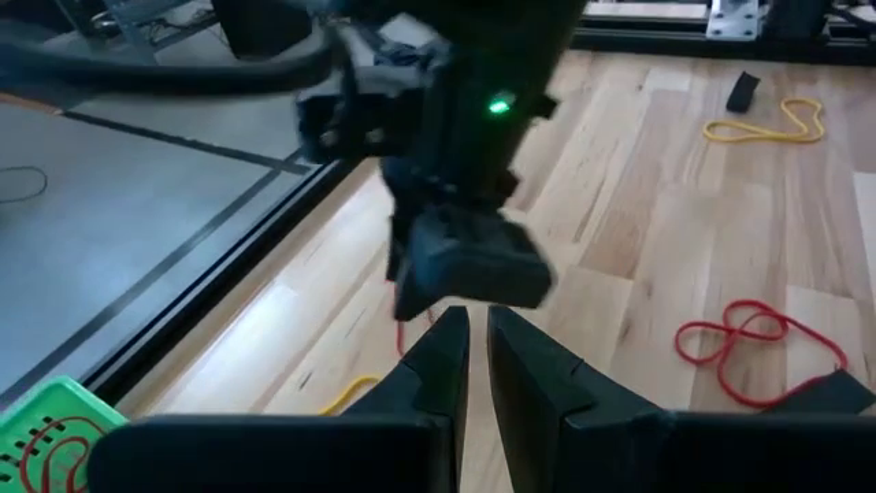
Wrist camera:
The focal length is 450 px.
Q: Forward gap along the tool axis between gripper tips and the green basket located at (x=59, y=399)? Roughly is fine. Use a full sentence.
A: The approach depth from the fingertips to the green basket is about 9 centimeters.
Q: Left/right offset of the green basket with respect to the end effector? Roughly is fine. Use a full sentence.
A: Taken left-right from the claw, the green basket is located 21 centimeters left.
